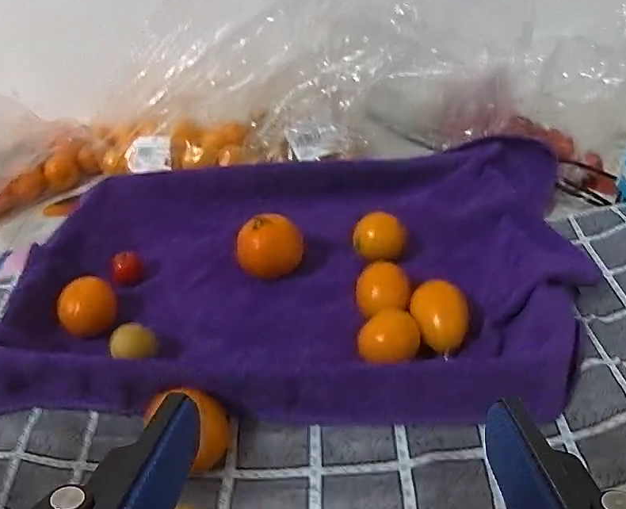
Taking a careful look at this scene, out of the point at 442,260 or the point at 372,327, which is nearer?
the point at 372,327

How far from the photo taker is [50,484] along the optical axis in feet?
0.694

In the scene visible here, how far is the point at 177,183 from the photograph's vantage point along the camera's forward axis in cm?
39.3

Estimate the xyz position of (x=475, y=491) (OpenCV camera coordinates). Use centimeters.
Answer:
(7.3, 10.8, 19.5)

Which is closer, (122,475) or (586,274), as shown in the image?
(122,475)

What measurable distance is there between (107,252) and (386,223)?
0.698 feet

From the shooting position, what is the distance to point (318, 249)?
346 mm

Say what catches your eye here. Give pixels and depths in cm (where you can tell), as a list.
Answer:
- pale yellow fruit (132,343): 25.9 cm
- purple towel (253,362)
- small red fruit (127,266): 32.5 cm

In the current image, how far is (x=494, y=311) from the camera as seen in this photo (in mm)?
262

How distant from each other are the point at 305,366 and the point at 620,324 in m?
0.196

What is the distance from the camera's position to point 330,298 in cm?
30.4

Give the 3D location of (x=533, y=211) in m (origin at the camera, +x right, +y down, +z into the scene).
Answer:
(0.148, -0.030, 0.304)

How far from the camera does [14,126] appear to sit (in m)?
0.408

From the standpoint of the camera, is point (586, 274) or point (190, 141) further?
point (190, 141)

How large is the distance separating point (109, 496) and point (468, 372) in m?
0.177

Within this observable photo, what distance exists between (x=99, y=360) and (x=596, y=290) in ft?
1.007

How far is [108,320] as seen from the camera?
0.292 meters

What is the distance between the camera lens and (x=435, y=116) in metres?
0.388
